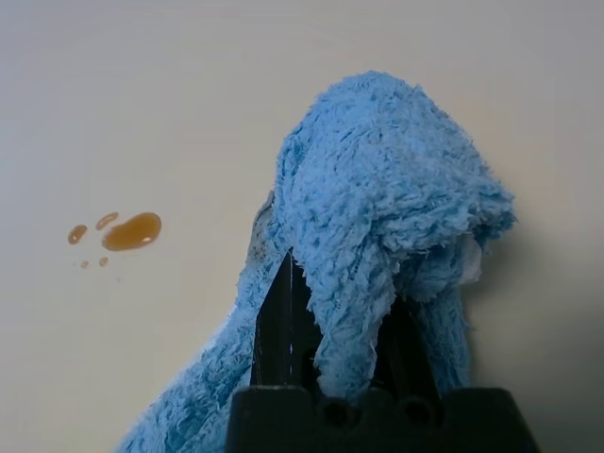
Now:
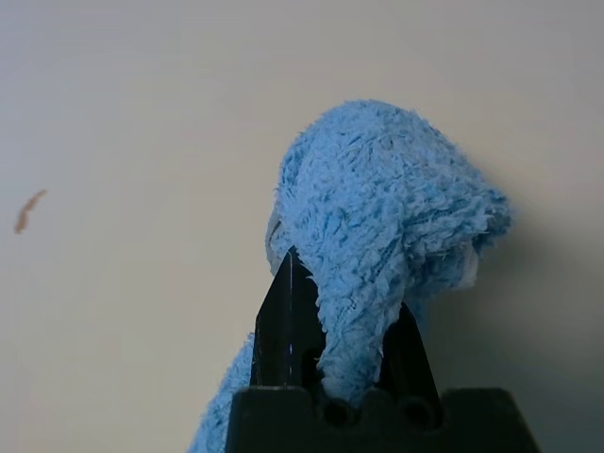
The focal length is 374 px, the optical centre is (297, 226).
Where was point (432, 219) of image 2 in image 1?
moved
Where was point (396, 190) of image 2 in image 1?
moved
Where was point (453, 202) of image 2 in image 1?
moved
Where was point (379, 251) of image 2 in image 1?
moved
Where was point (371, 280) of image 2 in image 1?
moved
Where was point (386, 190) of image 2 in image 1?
moved
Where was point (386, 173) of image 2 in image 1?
moved
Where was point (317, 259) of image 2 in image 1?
moved
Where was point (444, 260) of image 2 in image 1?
on the gripper
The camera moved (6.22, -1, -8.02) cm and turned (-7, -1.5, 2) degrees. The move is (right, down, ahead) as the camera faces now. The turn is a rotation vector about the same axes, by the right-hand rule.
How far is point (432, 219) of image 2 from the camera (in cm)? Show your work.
Match in image 1: it moved, so can't triangulate
Depth ≈ 8.3 cm
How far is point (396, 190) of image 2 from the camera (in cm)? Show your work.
Match in image 1: it moved, so can't triangulate
Depth ≈ 8.2 cm
